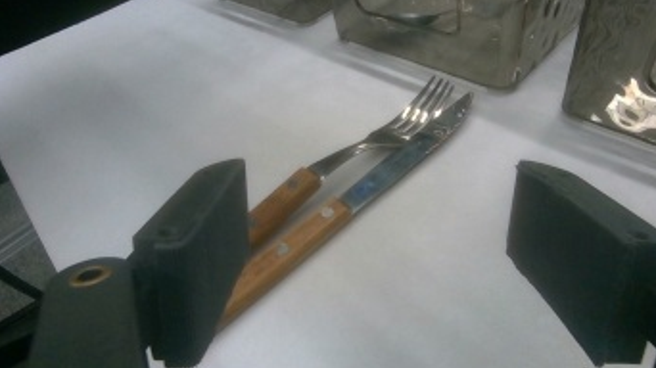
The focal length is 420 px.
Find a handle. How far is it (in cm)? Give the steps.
Pixel: (277, 259)
Edge pixels: (268, 248), (289, 273)
Size in pixels = sqrt((289 - 268)**2 + (273 - 248)**2) = 33 px
Actual size ~ 1.5 cm
Distance = focal length * actual size / size in pixels = 420 * 1.5 / 33 = 19.1 cm
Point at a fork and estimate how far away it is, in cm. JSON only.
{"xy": [388, 137], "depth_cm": 23.7}
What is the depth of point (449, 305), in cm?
16.6
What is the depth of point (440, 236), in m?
0.190
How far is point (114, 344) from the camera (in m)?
0.050
